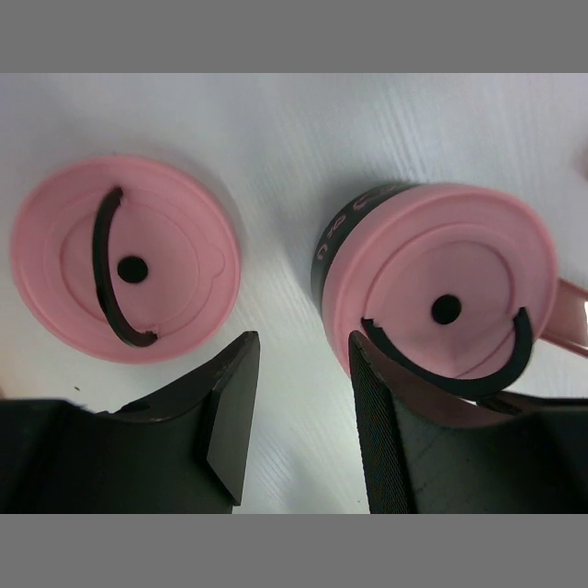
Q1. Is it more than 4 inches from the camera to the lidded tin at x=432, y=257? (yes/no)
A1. Yes.

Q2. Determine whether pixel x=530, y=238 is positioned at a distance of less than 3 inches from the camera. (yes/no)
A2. No.

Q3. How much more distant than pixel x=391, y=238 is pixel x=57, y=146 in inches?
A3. 1.1 inches.

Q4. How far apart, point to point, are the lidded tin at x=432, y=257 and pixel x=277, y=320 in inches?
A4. 4.6 inches.

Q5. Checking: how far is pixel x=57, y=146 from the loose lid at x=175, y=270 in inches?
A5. 3.5 inches.

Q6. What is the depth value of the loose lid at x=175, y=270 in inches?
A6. 8.2 inches.

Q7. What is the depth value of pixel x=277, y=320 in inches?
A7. 9.8 inches.

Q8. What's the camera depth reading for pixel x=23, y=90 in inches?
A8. 7.0 inches.

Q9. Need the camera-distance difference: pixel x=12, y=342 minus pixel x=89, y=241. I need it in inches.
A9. 1.2 inches.

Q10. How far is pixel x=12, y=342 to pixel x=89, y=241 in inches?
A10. 3.7 inches.

